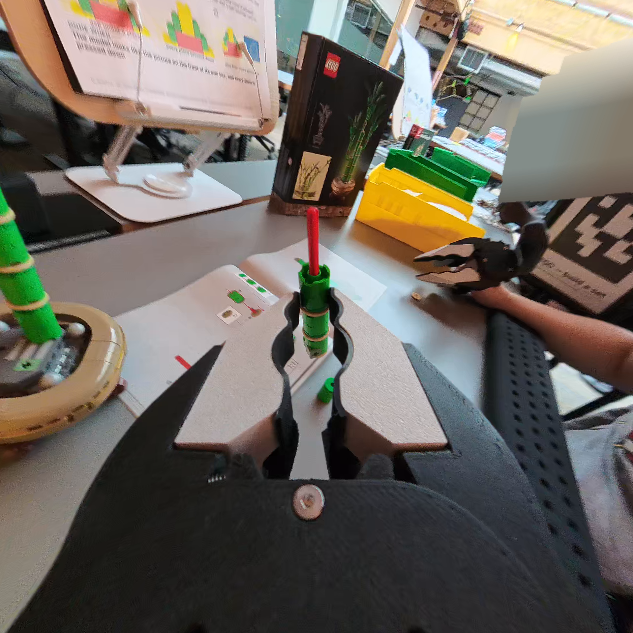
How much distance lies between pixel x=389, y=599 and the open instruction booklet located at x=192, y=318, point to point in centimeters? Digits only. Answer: 28.5
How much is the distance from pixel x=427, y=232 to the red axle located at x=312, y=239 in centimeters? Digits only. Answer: 56.8
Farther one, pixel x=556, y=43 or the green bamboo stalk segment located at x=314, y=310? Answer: pixel x=556, y=43
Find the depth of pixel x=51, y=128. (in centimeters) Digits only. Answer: 192.0
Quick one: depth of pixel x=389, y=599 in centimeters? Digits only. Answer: 3.9
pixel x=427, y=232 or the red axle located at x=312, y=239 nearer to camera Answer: red axle located at x=312, y=239
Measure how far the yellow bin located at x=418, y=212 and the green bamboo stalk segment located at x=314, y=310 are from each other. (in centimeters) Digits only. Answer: 54.6
